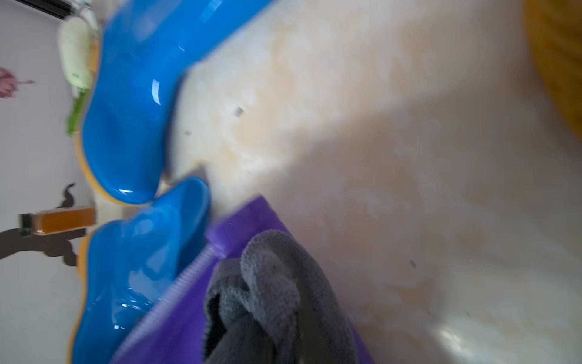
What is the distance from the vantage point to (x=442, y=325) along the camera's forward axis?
11.8 centimetres

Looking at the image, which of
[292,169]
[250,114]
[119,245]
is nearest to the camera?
[292,169]

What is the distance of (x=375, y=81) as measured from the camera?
136mm

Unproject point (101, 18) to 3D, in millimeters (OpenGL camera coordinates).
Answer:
(-350, 280, -388)

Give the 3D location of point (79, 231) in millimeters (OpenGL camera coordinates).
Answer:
(-551, -142, -548)

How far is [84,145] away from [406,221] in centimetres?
31.5

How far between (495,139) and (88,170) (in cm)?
34.1

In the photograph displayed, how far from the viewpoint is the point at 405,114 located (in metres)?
0.13

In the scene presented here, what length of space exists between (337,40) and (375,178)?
3.86 inches

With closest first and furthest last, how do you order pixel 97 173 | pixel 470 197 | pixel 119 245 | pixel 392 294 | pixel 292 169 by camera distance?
pixel 470 197, pixel 392 294, pixel 292 169, pixel 97 173, pixel 119 245

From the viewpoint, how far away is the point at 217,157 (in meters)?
0.23

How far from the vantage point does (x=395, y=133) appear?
0.13m

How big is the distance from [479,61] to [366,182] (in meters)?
0.08

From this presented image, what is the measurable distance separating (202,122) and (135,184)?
0.10m

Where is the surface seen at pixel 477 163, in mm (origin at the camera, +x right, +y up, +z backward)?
(104, 6, -109)

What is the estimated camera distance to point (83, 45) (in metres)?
0.41

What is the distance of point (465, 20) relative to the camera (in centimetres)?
11.1

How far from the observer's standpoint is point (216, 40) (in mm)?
201

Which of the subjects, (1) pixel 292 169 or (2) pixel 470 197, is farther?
(1) pixel 292 169

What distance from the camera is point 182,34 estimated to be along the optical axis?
19.8cm

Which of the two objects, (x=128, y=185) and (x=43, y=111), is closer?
(x=128, y=185)

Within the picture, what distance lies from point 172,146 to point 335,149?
228 mm

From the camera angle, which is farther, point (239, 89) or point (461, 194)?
point (239, 89)
